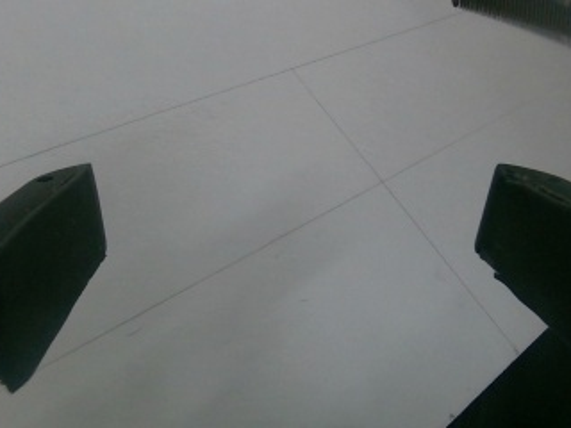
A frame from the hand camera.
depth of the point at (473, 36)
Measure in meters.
About 0.306 m from the camera.

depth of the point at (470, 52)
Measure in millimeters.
Somewhere near 295 mm.

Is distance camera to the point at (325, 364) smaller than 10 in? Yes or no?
Yes.

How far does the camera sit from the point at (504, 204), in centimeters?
Estimated at 8.1 cm.

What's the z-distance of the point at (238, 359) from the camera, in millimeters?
Estimated at 158 mm.

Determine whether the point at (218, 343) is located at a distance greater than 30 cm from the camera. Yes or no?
No.

